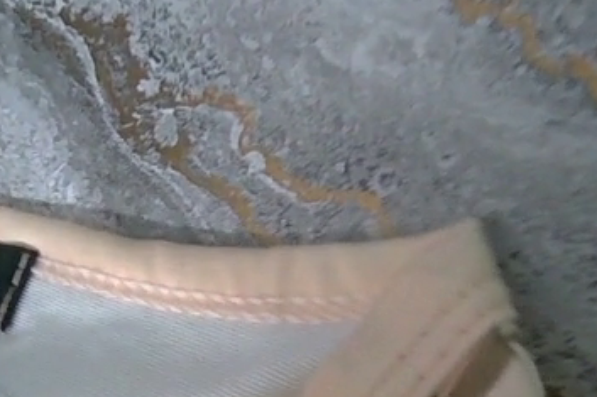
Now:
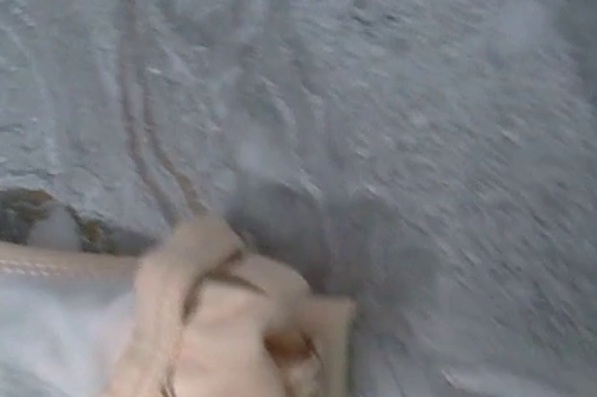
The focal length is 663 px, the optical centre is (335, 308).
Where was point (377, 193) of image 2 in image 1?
out of view
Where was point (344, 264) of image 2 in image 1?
out of view
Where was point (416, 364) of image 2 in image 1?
out of view
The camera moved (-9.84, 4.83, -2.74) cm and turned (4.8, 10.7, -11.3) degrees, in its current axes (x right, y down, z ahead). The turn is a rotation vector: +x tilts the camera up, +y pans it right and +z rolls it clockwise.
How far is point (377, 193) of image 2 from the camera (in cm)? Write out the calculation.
Match in image 1: out of view, so can't triangulate
Estimated depth ≈ 14.6 cm
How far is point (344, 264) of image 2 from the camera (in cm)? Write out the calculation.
Match in image 1: out of view, so can't triangulate
Estimated depth ≈ 15.0 cm
